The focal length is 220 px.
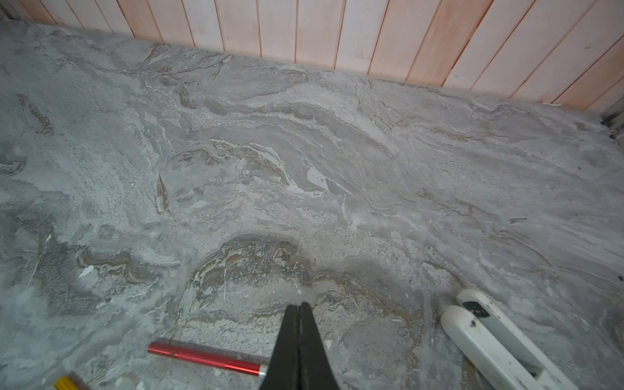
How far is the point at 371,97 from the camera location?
0.369m

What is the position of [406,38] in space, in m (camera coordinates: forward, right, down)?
(0.353, 0.174, -0.232)

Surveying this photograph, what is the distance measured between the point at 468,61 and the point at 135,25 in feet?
2.030

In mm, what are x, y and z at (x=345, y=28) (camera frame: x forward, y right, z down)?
(362, 77, -254)

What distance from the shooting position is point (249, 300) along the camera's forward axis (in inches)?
8.20

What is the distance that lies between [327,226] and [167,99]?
31.7cm

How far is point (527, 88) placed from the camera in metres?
0.363

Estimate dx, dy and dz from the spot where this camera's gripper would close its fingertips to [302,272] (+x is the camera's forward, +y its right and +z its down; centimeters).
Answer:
(12.7, 0.2, 2.6)

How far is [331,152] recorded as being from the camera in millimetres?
303

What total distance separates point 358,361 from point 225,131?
299 millimetres

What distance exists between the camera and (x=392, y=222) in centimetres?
25.3

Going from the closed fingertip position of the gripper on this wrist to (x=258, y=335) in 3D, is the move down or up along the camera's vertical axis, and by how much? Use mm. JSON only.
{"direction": "down", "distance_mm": 69}

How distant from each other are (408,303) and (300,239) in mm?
121

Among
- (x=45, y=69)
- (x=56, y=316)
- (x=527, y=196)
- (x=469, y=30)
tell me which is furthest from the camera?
(x=45, y=69)

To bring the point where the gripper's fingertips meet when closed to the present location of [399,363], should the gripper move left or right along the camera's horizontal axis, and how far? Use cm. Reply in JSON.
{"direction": "right", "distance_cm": 8.6}

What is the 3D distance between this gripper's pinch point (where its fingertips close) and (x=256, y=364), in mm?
128

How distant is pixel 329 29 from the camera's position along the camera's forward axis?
36.8 cm

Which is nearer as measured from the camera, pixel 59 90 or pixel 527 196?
pixel 527 196

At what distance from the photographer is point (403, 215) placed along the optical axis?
0.847ft

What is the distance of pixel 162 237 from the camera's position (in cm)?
23.6

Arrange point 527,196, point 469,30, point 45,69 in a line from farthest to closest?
point 45,69 > point 469,30 > point 527,196

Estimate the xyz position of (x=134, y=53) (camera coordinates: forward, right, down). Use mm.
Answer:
(415, -314, -246)

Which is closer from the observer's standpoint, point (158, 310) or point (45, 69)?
point (158, 310)

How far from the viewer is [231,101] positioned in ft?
1.154

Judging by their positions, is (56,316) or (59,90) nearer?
(56,316)

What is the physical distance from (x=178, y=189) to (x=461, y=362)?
1.085 feet

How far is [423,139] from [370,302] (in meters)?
0.235
